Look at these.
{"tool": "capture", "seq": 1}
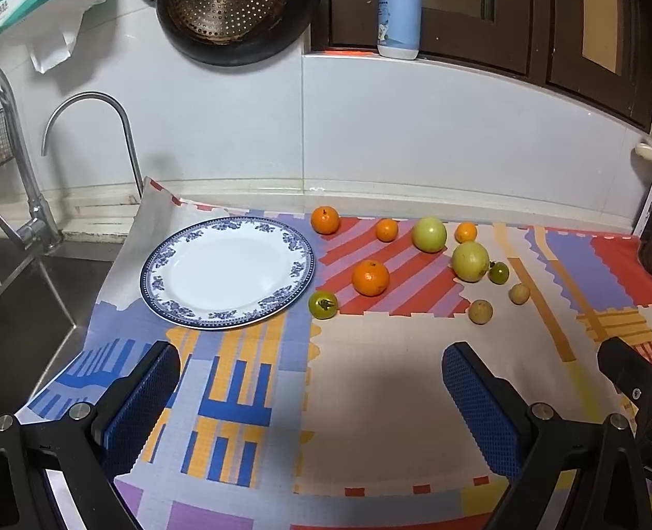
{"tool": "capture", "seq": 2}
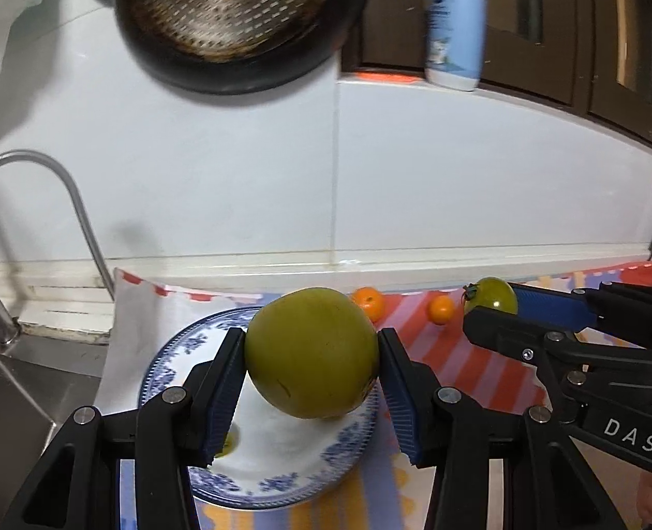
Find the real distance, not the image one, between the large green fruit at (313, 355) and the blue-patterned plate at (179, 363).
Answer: Around 0.249 metres.
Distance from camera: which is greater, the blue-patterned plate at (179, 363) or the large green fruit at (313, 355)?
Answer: The blue-patterned plate is the farther one.
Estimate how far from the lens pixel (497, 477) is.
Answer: I'd estimate 0.198 metres.
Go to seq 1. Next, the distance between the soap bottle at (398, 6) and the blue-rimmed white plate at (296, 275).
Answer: 0.381 metres or so.
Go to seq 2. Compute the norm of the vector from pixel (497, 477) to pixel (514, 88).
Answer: About 0.445 metres apart.
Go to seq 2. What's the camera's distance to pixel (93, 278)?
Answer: About 0.343 metres.
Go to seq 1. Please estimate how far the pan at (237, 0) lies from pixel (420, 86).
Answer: roughly 0.265 metres
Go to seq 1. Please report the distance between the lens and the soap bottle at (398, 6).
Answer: Roughly 0.309 metres.
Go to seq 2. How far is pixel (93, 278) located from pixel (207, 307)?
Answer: The distance is about 0.178 metres.
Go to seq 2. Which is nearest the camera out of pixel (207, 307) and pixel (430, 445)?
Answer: Pixel (430, 445) is the nearer one.
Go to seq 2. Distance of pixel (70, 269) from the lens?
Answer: The camera is 0.338 metres from pixel (70, 269).
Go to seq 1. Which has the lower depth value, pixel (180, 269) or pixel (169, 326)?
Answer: Pixel (169, 326), it seems.
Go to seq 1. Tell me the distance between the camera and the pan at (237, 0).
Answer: Looks like 0.272 metres.
